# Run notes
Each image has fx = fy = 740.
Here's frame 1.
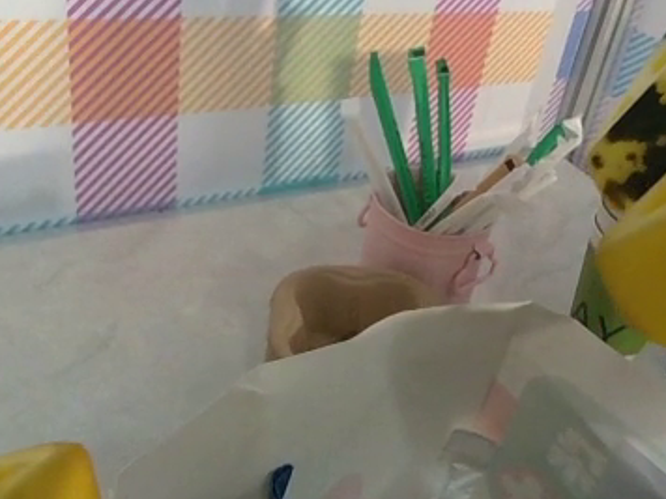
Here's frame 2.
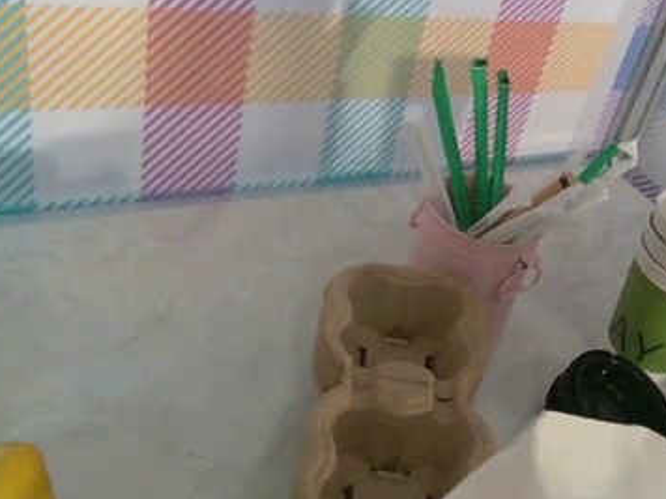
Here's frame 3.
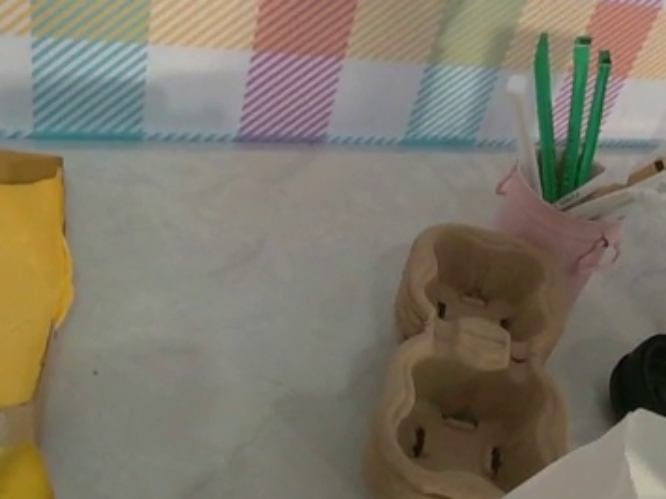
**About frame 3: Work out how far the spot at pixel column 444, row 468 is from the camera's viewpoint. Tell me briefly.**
I'd say 41.8 cm.

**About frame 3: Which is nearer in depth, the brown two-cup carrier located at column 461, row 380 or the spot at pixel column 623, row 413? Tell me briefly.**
The brown two-cup carrier located at column 461, row 380 is in front.

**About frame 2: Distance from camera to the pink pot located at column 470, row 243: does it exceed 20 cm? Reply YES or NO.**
YES

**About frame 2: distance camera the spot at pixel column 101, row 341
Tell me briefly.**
53.0 cm, roughly.

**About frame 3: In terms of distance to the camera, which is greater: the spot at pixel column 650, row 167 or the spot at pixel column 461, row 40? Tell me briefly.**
The spot at pixel column 461, row 40 lies farther out.

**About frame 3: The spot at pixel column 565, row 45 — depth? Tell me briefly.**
74.9 cm, roughly.

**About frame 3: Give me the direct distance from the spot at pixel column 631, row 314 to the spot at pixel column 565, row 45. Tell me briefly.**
Somewhere around 30.4 cm.

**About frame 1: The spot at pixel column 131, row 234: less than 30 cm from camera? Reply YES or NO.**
NO

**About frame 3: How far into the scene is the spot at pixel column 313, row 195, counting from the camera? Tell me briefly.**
I'd say 64.7 cm.

